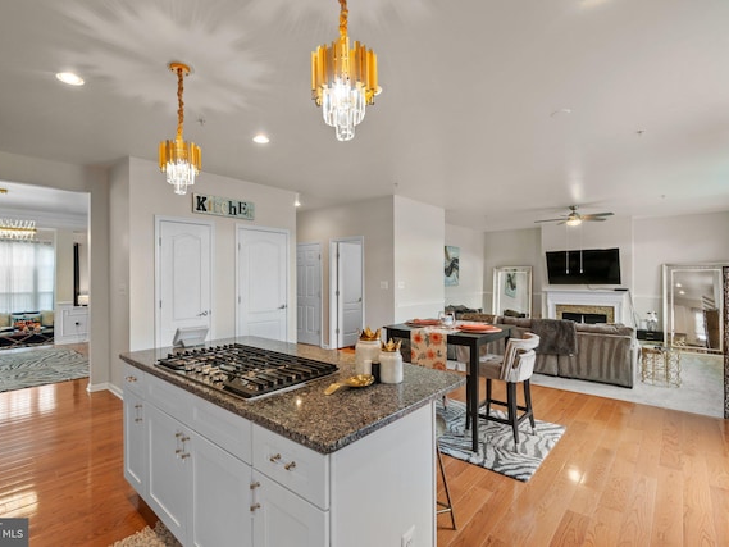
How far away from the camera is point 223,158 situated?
3.99 m

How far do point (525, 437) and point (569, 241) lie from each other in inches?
262

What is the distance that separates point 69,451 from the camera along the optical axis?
9.30ft

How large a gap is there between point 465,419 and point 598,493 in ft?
4.04

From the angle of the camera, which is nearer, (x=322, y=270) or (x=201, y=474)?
(x=201, y=474)

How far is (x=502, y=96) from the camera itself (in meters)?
2.72

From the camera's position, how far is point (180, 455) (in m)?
1.68

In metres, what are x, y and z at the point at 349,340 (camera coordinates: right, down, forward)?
(-0.32, 1.32, 7.14)

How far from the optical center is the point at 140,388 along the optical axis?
2.03 metres

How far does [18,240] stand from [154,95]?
7.64m

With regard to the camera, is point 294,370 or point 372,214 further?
point 372,214

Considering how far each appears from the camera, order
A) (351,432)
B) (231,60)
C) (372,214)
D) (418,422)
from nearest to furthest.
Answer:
(351,432), (418,422), (231,60), (372,214)

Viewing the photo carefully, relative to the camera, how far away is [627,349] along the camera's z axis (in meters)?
4.50

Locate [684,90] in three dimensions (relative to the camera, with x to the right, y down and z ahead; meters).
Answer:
(2.24, -1.29, 2.63)

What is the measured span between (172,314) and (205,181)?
171 centimetres

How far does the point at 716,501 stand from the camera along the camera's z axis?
7.77 feet

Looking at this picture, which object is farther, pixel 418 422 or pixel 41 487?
pixel 41 487

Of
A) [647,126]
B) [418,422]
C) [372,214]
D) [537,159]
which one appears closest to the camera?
[418,422]

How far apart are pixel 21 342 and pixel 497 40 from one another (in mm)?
9366

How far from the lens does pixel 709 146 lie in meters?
3.76

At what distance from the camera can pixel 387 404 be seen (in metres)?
1.37

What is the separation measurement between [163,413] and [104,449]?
1.71 m

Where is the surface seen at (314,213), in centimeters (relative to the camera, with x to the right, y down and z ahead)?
(-99, -117, 702)
